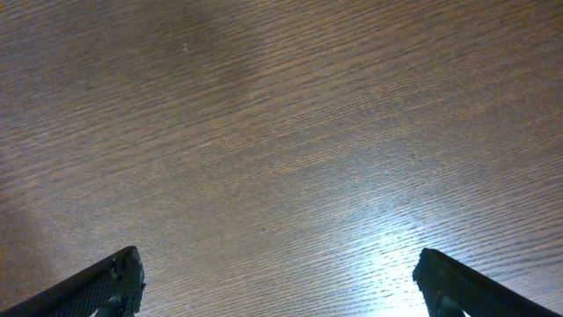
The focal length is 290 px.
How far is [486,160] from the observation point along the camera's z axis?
0.191 metres

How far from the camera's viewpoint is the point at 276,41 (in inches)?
6.77

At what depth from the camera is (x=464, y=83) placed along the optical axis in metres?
0.180

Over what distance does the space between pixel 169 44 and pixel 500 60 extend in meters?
0.205

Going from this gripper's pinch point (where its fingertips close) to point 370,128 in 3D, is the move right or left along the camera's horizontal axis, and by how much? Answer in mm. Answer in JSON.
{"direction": "right", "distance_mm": 59}

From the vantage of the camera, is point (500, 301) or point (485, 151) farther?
point (485, 151)

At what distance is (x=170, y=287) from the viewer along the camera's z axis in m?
0.204

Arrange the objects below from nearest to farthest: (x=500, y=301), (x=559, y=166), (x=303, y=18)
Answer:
(x=500, y=301) < (x=303, y=18) < (x=559, y=166)

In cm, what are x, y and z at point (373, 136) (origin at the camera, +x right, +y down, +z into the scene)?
(6.1, -1.3, 18.5)

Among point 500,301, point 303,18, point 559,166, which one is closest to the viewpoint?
point 500,301

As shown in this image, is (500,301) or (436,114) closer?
(500,301)

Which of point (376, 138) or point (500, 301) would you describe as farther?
point (376, 138)

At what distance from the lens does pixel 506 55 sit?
6.96 inches

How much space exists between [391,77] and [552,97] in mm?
107

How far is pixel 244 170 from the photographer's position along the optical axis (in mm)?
188

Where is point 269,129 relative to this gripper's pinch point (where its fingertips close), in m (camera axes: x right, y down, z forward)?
(-0.006, -0.053, 0.088)

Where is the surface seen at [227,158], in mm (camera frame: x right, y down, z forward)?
(-33, 0, 186)

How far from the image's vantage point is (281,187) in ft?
0.626

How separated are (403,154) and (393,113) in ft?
0.093

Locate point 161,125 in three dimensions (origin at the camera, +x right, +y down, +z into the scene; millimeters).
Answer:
(-74, -20, 180)

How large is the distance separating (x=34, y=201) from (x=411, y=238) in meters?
0.258

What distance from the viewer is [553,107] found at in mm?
185

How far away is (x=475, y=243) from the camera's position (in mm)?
203

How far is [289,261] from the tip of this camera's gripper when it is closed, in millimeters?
114

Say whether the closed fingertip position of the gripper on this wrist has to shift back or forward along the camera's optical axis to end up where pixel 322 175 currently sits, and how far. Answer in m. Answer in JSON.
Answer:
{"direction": "forward", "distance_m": 0.095}

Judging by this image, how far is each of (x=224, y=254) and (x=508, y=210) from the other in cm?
20.1

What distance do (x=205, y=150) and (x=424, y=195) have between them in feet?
0.494
